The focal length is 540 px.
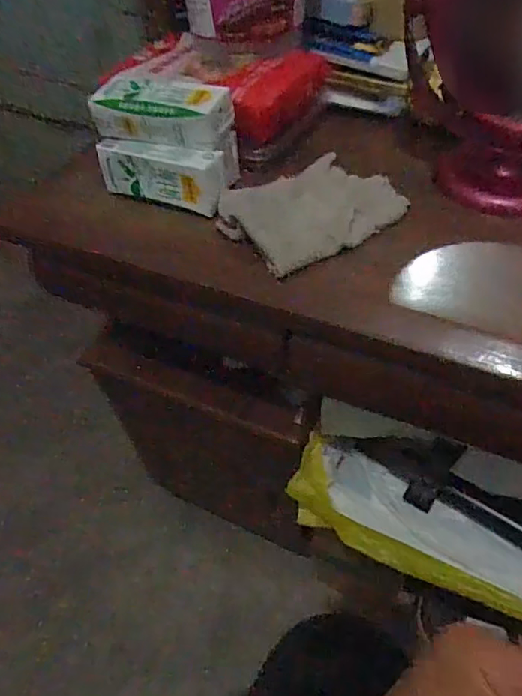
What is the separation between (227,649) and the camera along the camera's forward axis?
0.869m

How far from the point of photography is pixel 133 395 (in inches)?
32.82

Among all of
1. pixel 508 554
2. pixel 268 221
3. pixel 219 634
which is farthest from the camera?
pixel 219 634

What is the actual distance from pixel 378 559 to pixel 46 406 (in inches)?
18.32

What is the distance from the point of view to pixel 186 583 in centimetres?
88.2

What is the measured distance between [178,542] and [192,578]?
0.208 ft

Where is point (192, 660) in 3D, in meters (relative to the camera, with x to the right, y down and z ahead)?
(-0.109, 0.496, 0.861)

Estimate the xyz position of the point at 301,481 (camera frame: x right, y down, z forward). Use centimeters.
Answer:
(4.7, 15.4, 62.3)

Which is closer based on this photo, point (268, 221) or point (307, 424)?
point (268, 221)

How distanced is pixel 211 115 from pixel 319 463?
0.386 m

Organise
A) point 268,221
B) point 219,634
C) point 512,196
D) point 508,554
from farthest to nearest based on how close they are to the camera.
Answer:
point 219,634 > point 508,554 > point 512,196 > point 268,221

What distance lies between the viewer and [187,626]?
86.8 centimetres

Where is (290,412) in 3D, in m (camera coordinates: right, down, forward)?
(0.035, 0.075, 0.633)

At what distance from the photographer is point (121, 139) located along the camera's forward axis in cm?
49.5

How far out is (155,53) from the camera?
1.956 feet

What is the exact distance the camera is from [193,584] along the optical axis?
0.884 m

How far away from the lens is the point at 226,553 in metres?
0.901

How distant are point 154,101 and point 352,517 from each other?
47.3 centimetres

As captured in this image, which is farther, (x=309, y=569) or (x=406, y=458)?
(x=309, y=569)

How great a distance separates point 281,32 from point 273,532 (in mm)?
732

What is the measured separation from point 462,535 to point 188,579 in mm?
475

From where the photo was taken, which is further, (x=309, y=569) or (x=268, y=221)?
(x=309, y=569)

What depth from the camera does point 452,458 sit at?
2.023ft
